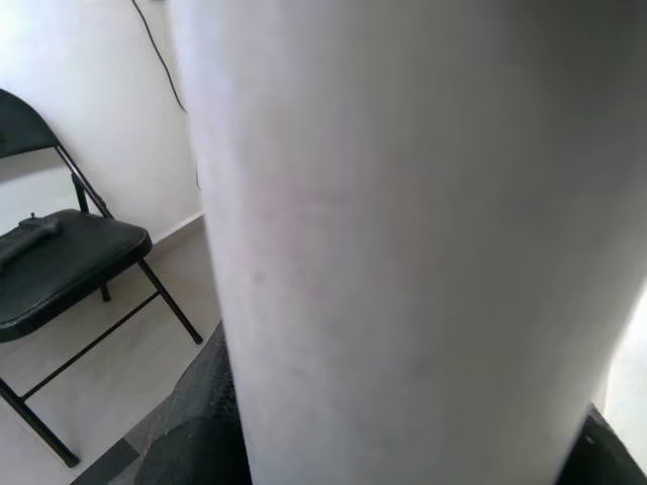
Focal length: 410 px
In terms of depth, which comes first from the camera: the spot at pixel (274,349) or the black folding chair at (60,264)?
spot at pixel (274,349)

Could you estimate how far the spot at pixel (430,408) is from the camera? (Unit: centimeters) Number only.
6.2

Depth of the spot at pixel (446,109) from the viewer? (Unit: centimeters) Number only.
5.0

